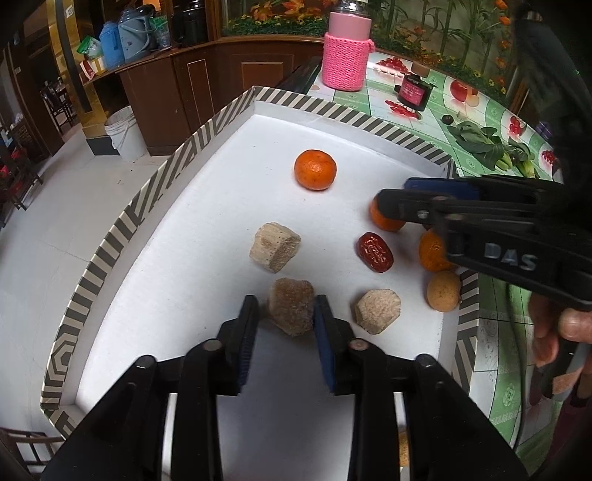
- sensor-to-tan round fruit @ [443, 291] distance (inches): 4.7
- the point at [379, 120] depth beyond the brown sugary chunk @ [292, 309] (inches): 3.0
- line length the red date @ [374, 252] to the point at [313, 333] (inches): 2.5
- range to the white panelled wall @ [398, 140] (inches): Not in this picture
- the white tray @ [207, 192] range from camera (inches): 6.5
